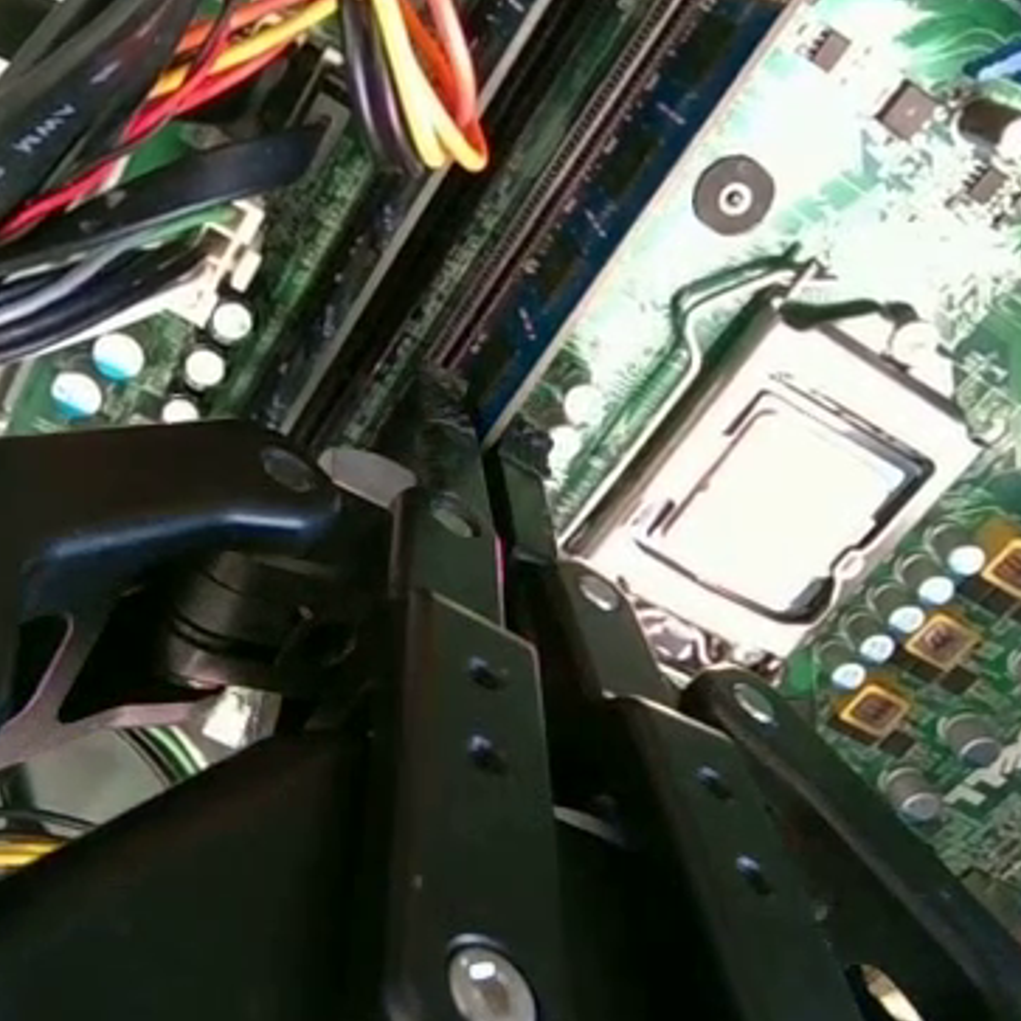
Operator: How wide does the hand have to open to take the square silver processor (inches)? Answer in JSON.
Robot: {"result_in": 2.1}
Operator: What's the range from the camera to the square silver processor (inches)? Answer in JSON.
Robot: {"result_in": 7.1}
